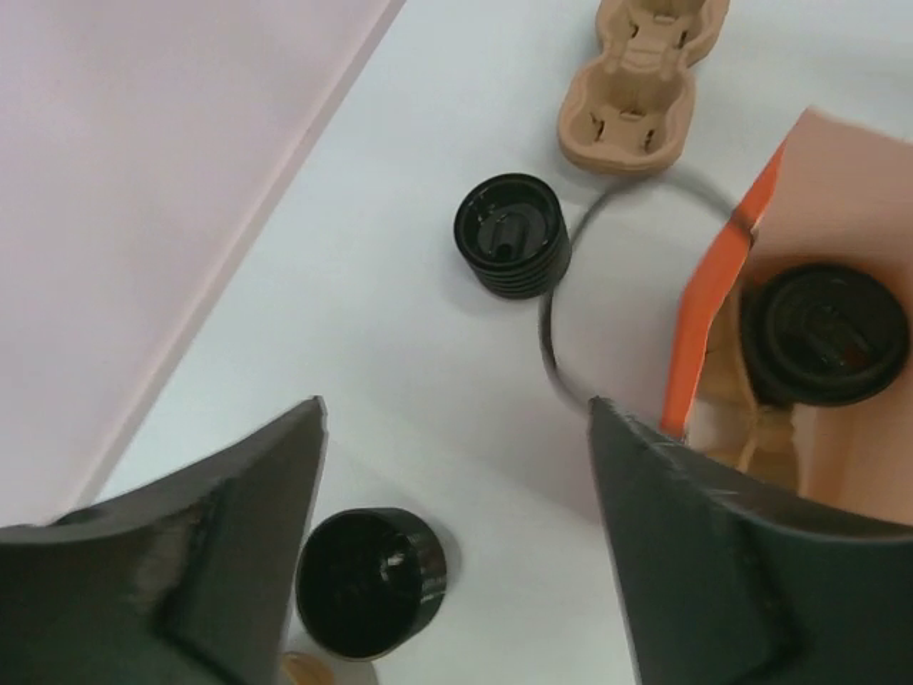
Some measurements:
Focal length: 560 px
### If the black round lid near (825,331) slid sideways at a constant speed, which way, right or left, would get it out of the photo sooner?
Right.

### If this photo were rotated 90 degrees counterclockwise, would the lidless black cup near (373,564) be above or below the black round lid?
Below.

### Would a small move of the gripper to the camera's right take it farther from the lidless black cup?
Yes.

